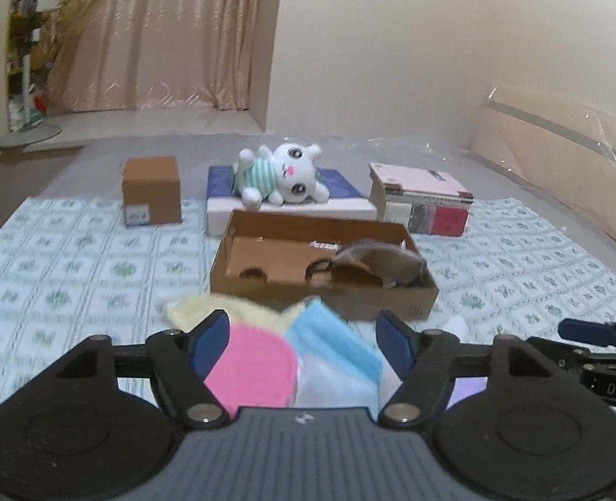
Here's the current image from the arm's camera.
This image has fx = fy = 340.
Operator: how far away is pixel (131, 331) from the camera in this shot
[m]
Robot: 0.408 meters
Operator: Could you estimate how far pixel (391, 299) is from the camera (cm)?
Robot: 47.6 centimeters
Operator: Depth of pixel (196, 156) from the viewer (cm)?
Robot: 104.1 centimeters
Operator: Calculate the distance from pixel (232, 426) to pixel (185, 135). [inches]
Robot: 54.5 inches
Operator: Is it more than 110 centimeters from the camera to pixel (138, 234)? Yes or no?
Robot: No
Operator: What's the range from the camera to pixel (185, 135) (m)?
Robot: 1.256 meters
